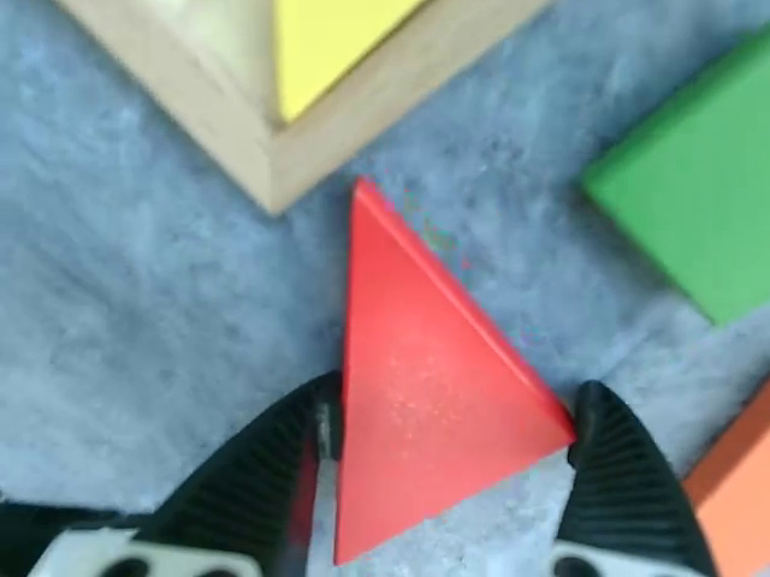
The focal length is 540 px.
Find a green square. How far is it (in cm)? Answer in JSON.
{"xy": [682, 185], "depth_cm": 8.0}
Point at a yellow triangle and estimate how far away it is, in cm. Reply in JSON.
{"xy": [325, 36], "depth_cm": 7.4}
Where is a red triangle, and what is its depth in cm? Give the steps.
Pixel: (450, 414)
Edge pixels: (344, 371), (543, 381)
Span in pixels = √((543 - 344)² + (381 - 371)²) = 199 px
Actual span ≈ 3.9 cm
Depth = focal length · actual span / span in pixels = 540 · 3.9 / 199 = 10.6 cm
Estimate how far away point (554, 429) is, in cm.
10.7
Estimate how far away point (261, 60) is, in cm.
8.2
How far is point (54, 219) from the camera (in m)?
0.10
